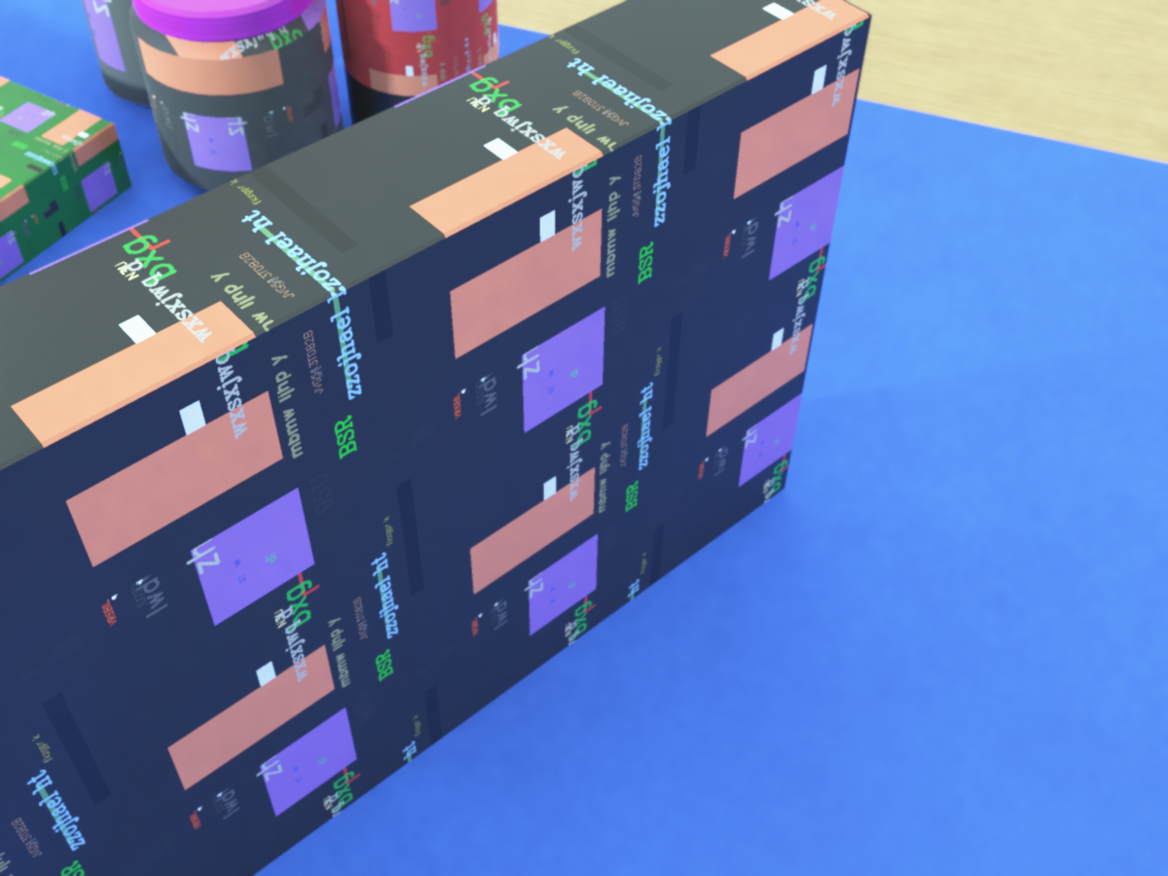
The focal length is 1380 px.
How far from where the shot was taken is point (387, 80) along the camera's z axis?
0.644 metres

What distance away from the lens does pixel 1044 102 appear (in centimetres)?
196.9

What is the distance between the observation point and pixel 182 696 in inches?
13.80

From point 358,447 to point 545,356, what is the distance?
0.061 m

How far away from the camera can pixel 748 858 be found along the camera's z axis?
0.435 m

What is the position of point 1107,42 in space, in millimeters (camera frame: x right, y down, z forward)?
(791, -598, 2080)

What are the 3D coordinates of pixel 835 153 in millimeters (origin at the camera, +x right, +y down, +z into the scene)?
(76, -86, 417)

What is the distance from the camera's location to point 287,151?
2.107ft

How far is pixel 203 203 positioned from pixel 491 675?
19.9 cm

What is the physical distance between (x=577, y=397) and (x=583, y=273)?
0.046m

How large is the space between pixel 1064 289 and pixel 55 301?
463 millimetres

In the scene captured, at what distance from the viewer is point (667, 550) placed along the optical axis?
49.7 centimetres

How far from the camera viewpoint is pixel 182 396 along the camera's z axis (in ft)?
0.953

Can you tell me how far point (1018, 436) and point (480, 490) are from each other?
0.267 metres

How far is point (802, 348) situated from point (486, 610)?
144mm

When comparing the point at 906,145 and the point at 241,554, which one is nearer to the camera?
the point at 241,554

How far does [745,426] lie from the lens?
1.583ft

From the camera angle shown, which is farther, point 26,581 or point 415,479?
point 415,479

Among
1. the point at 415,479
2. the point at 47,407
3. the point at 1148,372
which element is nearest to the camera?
the point at 47,407

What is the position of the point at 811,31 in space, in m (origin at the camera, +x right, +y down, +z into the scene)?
(0.063, -0.112, 0.379)

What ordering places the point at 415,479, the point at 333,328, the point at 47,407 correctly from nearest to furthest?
the point at 47,407 < the point at 333,328 < the point at 415,479

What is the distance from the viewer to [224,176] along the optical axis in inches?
25.36

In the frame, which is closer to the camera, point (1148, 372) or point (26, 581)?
point (26, 581)
